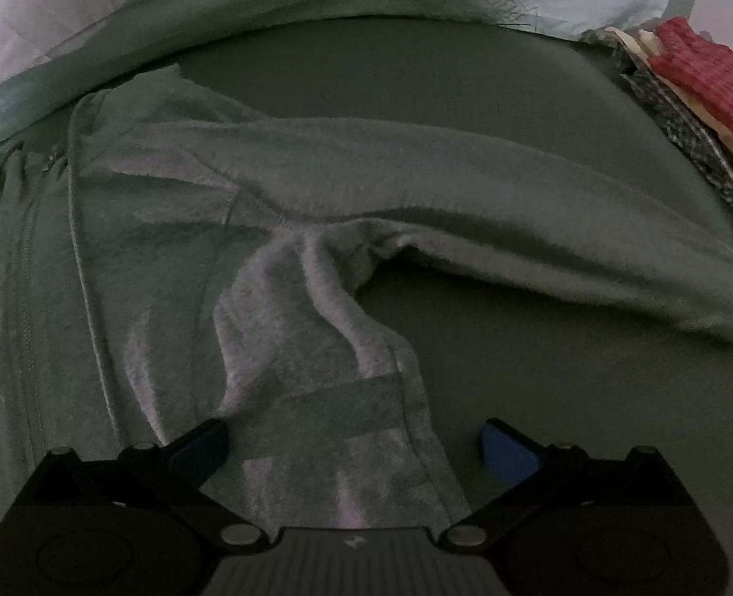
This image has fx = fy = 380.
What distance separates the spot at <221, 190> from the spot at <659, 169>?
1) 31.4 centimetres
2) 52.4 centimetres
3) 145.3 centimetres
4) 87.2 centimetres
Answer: 1
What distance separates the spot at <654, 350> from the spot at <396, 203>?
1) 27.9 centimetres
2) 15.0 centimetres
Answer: 2
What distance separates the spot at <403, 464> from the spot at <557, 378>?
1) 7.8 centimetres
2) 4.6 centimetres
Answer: 1
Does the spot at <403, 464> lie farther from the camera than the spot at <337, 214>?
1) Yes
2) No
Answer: 2
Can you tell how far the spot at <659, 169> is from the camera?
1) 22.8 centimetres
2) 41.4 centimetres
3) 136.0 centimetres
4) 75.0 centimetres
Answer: 1
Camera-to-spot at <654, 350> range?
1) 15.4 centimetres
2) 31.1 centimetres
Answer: 1
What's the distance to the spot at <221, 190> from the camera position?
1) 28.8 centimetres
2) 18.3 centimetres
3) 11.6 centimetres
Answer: 2
